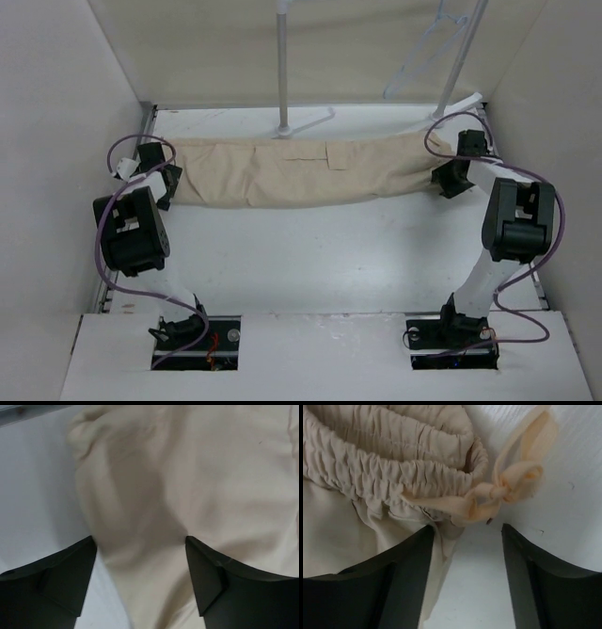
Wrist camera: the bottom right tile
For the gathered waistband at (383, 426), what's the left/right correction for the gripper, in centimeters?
The lateral move that lines the hand up with the gathered waistband at (383, 426) is 4.5 centimeters to the left.

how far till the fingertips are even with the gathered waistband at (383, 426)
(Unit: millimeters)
Moving straight along its axis, the tool tip reaches the level of the gathered waistband at (383, 426) after 25 millimeters.

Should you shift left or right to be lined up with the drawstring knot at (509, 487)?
Relative to the end effector, the drawstring knot at (509, 487) falls on the right.

